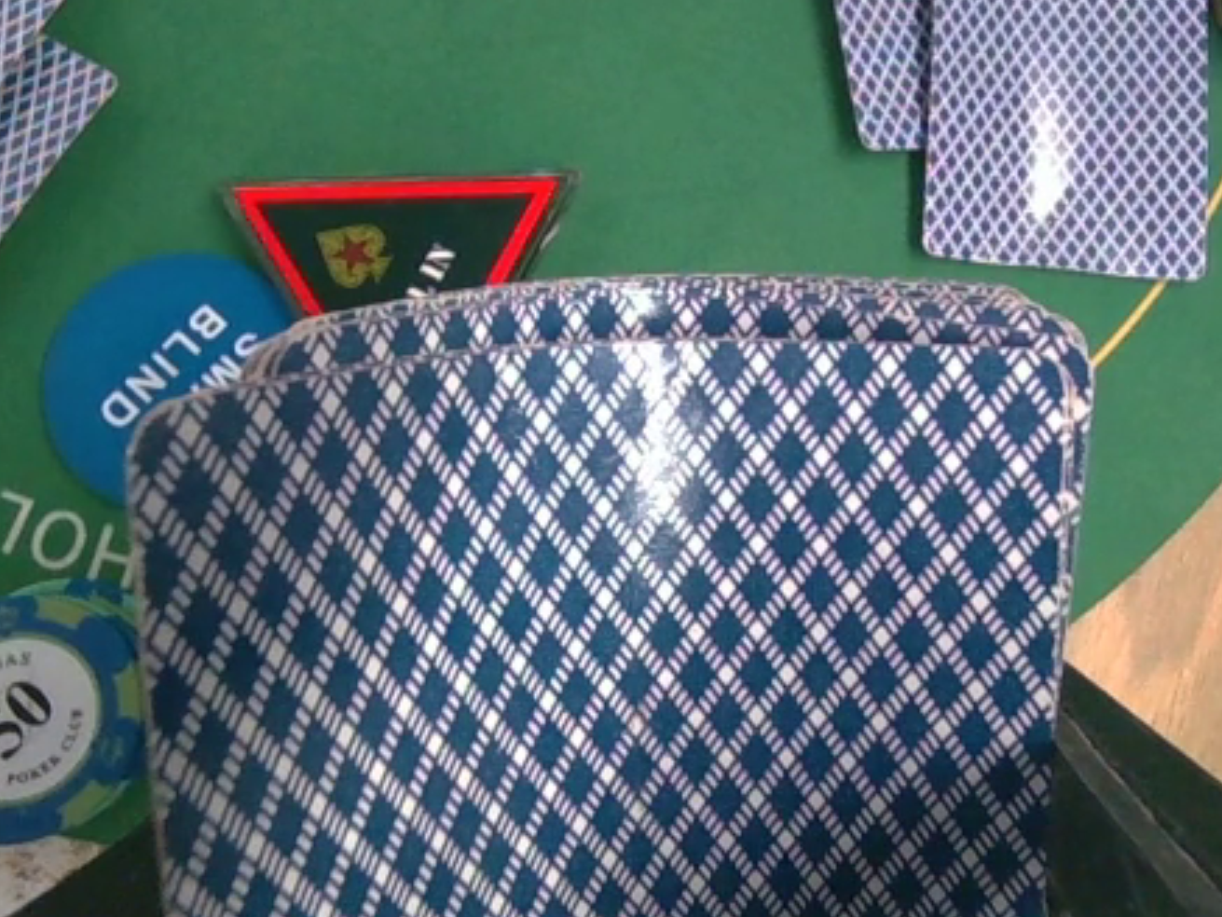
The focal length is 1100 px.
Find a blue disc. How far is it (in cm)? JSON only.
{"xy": [169, 325], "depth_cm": 20.4}
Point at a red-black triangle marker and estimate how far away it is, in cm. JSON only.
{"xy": [348, 241], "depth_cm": 20.4}
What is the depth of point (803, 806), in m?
0.07
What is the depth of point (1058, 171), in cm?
22.8
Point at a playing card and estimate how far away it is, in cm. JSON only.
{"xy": [1069, 93], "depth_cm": 23.0}
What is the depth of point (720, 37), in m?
0.23
